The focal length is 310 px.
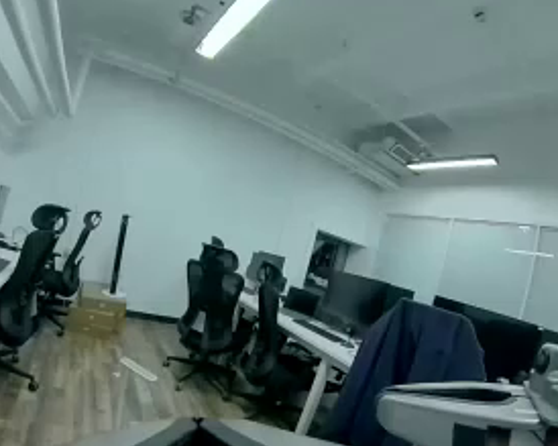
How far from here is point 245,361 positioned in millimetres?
1958

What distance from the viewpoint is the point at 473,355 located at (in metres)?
0.975

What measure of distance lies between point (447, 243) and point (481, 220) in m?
0.562

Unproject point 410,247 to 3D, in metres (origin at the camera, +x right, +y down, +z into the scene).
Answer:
(2.047, 0.343, 4.776)

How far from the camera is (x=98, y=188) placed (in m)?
2.956

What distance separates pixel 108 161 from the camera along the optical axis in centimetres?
301.6

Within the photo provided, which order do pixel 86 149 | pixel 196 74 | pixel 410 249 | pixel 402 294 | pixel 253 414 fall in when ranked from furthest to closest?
pixel 410 249
pixel 196 74
pixel 86 149
pixel 402 294
pixel 253 414

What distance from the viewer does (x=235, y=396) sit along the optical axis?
2.194 metres

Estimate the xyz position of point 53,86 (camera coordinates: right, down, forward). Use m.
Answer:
(-1.697, -1.160, 1.940)

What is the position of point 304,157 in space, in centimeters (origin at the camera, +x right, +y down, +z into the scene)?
(37.9, -94.4, 453.7)

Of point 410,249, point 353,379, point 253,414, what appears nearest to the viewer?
point 353,379

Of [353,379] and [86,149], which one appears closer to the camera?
[353,379]

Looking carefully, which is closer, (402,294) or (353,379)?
(353,379)

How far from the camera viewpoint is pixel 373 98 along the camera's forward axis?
395.5cm

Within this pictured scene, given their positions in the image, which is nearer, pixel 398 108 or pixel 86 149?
pixel 86 149

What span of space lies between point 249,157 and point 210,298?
7.600 ft

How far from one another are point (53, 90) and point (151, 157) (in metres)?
1.382

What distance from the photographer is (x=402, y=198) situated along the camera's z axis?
5231 mm

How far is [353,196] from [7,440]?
515.7 cm

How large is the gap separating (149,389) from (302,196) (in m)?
3.337

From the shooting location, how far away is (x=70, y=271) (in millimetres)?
2246

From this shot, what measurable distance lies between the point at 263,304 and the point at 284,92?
10.243 ft

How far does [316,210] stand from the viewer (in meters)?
4.691
